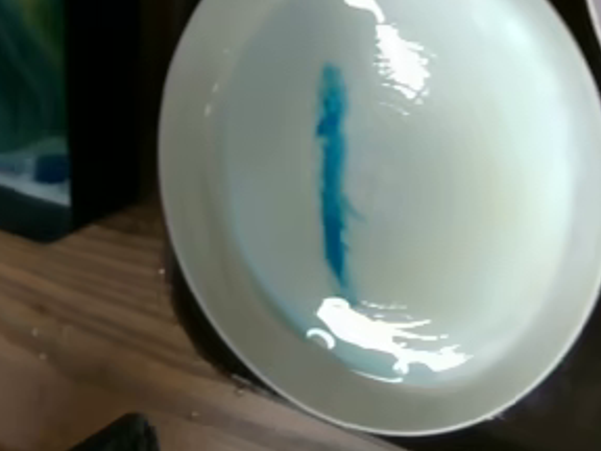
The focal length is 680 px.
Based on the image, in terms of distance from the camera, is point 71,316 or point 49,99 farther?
point 71,316

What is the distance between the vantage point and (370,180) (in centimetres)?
25.3

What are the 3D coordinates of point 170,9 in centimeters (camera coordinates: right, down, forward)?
(-5.4, -9.2, 29.5)

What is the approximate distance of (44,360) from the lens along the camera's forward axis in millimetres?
409

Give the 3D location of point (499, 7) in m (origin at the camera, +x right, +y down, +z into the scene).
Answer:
(0.065, -0.071, 0.211)

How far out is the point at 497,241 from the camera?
228mm

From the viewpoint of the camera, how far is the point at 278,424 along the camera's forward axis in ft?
1.027

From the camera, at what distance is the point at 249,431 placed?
1.067 ft

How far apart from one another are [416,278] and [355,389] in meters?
0.052

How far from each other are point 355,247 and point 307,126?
0.166 ft

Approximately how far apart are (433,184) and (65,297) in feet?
0.759

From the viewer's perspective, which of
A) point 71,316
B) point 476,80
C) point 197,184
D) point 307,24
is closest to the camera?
point 476,80

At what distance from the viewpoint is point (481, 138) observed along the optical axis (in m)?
0.224

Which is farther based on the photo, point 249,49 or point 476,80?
point 249,49

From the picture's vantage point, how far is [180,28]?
0.290 m

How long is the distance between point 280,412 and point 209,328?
0.049 m

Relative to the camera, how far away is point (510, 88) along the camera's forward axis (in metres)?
0.214

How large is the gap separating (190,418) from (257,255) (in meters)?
0.103

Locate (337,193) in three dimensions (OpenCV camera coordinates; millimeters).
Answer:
(15, -13, 263)

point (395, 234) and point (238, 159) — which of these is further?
point (238, 159)

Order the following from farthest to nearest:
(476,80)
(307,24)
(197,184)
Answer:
(197,184) > (307,24) > (476,80)

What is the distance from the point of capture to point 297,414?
1.003ft
